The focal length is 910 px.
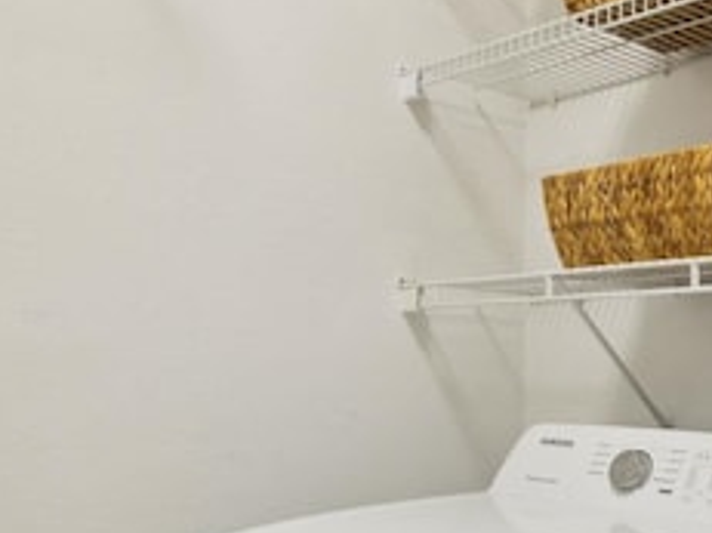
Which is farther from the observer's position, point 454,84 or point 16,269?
point 454,84

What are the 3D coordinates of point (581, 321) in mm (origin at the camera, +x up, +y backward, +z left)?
(-113, -1898, -473)

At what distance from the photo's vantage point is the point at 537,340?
2.01 metres

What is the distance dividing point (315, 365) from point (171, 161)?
416 mm

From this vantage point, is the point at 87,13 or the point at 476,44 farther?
the point at 476,44

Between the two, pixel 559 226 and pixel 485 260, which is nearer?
pixel 559 226

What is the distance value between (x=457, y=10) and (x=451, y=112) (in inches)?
8.5

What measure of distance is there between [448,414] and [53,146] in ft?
2.77

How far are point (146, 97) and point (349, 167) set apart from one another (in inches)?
14.7

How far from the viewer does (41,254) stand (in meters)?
1.53

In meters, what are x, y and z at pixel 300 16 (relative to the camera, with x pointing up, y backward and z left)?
(0.45, -1.83, 0.08)

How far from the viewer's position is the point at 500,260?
6.64 feet

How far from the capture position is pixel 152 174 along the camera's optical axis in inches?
64.7

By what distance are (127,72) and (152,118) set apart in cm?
7

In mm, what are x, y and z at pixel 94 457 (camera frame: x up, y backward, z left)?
(-302, -1538, 387)

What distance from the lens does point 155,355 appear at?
1.60 meters

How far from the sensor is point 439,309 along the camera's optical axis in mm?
1905

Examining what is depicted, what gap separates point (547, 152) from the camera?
2.06 metres

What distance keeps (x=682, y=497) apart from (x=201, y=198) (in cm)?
94

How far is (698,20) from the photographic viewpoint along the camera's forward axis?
59.0 inches

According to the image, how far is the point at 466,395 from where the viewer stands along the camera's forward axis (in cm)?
193
